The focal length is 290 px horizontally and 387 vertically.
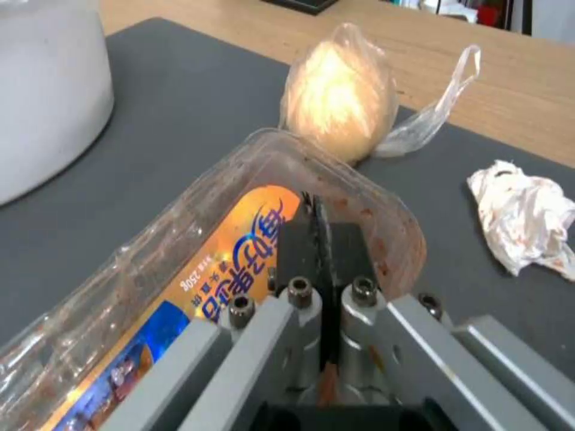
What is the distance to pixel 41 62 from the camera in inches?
7.03

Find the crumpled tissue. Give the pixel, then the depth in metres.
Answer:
(524, 218), 0.167 metres

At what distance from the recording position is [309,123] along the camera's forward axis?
0.201m

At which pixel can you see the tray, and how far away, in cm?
(197, 281), 12.0 cm

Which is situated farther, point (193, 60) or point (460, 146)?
point (193, 60)

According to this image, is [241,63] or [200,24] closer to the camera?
[241,63]

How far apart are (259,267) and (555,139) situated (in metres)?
0.275

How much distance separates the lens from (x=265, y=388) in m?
0.066

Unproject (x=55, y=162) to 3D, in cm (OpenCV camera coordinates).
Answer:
(-16.7, -2.7, 20.9)

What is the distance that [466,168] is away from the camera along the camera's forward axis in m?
0.221

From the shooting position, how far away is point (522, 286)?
0.532ft

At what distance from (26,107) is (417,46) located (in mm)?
385

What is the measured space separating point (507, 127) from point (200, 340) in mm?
294

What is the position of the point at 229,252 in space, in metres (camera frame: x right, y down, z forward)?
(-0.025, 0.013, 0.127)

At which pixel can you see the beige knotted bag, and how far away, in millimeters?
(339, 99), 194 millimeters

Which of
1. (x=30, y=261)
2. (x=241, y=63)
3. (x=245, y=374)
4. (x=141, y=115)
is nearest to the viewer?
(x=245, y=374)

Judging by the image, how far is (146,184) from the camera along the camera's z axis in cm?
21.3

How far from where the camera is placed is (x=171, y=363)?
0.067 metres

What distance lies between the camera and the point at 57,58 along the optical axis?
18.7 cm
